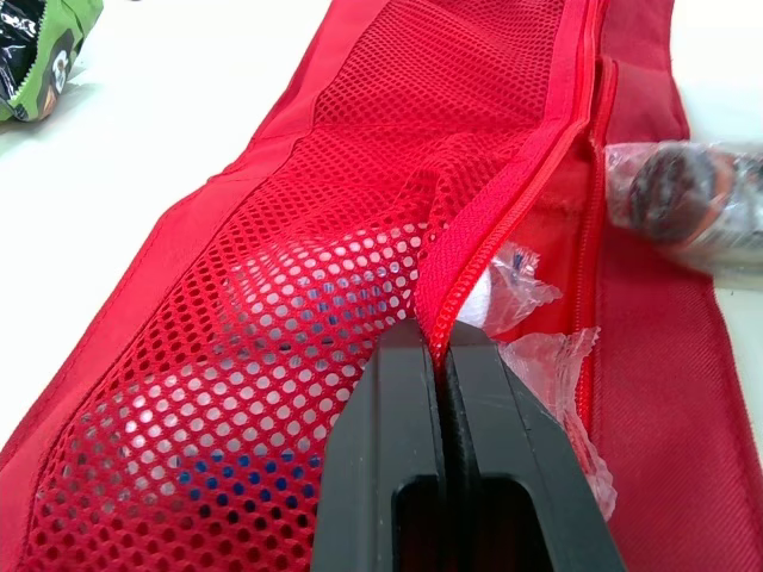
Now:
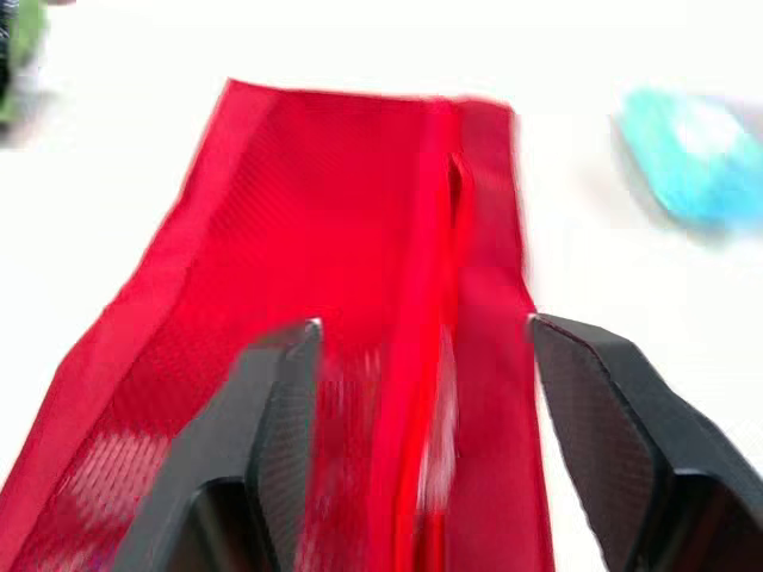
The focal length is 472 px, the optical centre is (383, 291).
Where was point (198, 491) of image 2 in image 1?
on the gripper
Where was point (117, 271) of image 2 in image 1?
[82, 308]
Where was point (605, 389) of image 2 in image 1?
on the gripper
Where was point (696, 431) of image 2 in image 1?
on the gripper
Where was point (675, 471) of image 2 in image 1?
on the gripper
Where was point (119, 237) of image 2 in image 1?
[103, 261]
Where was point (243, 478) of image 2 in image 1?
on the gripper
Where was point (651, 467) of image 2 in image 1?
on the gripper
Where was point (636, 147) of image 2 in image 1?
out of view
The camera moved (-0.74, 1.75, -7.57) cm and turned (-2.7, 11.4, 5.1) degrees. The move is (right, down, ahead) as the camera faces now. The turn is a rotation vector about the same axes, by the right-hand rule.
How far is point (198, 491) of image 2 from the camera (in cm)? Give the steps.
In image 1: it moves with the camera, so can't triangulate
Depth ≈ 5.6 cm
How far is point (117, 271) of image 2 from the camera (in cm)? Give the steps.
In image 1: (82, 308)
Lens distortion: small
Without the rotation = (82, 308) rotated by (2.7, -11.4, -5.1) degrees = (-68, 323)
Shift in x = -68 - 117 = -185 px
Pixels from centre = -68 - 383 = -451 px
Depth = (focal length × move right - pixels from centre × move ahead) / shift = (472 × (-0.74) - (-451) × (-7.57)) / (-185) = (-349.28 - 3414.07) / (-185) = -3763.35 / (-185) = 20.3 cm
